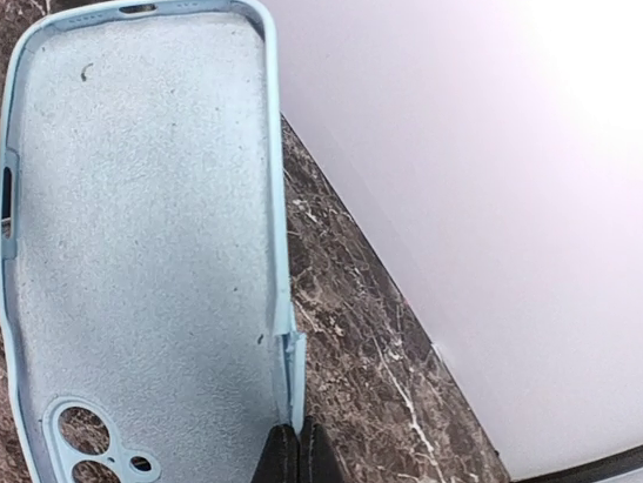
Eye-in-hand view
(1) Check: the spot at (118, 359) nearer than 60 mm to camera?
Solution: no
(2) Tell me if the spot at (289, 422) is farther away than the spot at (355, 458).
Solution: no
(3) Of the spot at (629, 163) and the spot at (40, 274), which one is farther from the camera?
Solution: spot at (629, 163)
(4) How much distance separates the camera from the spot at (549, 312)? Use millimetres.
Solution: 531
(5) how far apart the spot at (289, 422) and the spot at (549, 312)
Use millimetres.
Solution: 566
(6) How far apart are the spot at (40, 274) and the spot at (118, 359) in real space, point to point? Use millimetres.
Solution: 31
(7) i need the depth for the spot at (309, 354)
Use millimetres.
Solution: 421
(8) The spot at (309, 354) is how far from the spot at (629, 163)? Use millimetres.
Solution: 475
